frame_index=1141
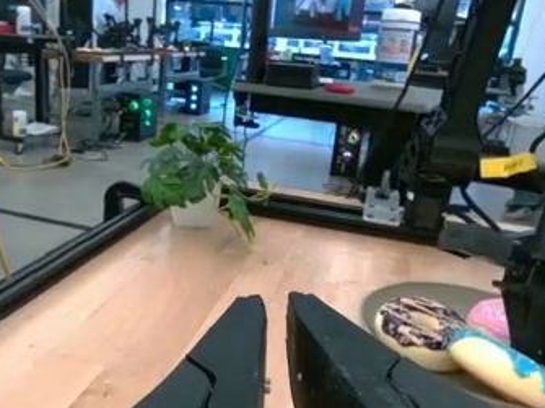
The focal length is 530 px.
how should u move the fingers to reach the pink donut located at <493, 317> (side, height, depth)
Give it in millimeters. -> right 213, down 172, forward 281
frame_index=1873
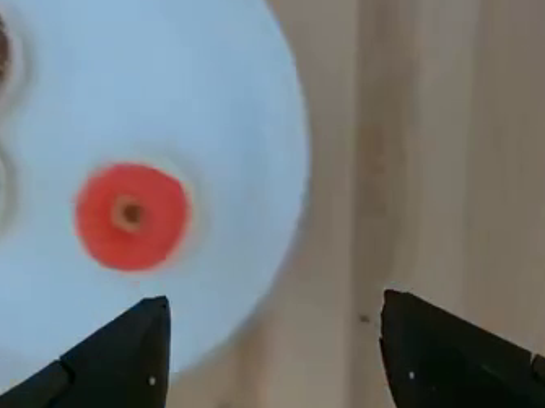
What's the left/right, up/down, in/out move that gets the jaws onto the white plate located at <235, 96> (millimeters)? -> left 6, up 29, forward 108
